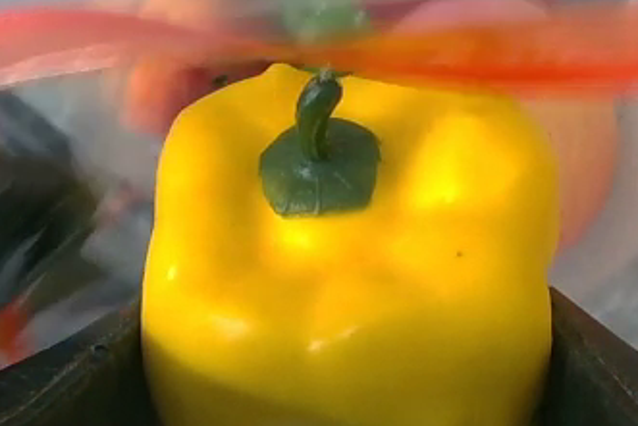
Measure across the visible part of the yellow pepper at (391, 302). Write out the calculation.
Real span ~ 6.1 cm
Opposite edges: (145, 272), (551, 323)
Span in the image = sqrt((551 - 145)**2 + (323 - 272)**2) = 409 px
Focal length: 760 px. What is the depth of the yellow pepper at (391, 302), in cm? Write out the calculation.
Distance = focal length * real span / span in the image = 760 * 6.1 / 409 = 11.3 cm
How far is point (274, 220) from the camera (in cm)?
11.6
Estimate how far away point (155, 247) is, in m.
0.117
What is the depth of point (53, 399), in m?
0.089
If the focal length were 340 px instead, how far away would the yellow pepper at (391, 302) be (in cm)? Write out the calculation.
Distance = focal length * real span / span in the image = 340 * 6.1 / 409 = 5.1 cm
